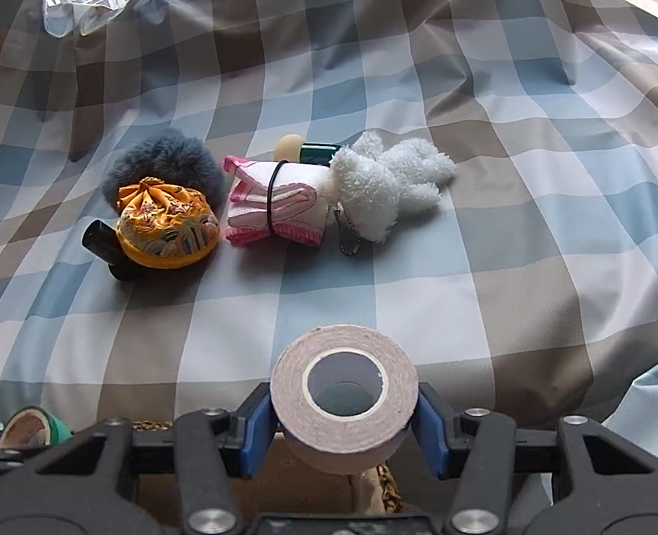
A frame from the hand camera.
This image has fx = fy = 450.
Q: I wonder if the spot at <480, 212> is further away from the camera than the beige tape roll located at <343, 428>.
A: yes
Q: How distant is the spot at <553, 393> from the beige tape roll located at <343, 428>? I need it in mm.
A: 158mm
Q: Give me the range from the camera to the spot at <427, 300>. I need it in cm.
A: 26.9cm
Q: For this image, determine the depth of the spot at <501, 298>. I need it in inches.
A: 10.1in
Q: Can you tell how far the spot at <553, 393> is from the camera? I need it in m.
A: 0.224m
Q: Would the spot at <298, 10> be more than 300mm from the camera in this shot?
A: yes
